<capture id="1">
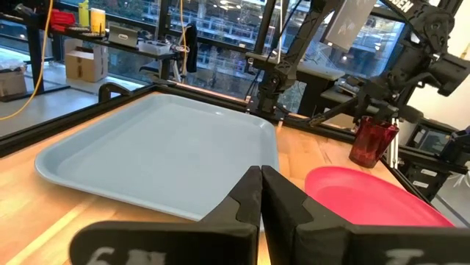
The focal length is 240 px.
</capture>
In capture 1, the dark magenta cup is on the right.
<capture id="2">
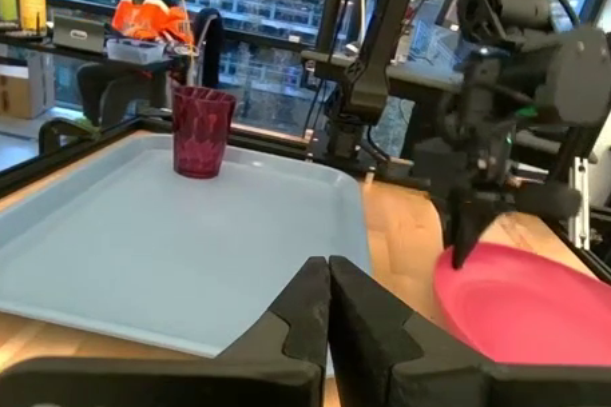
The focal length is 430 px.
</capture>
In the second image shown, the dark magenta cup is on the left.
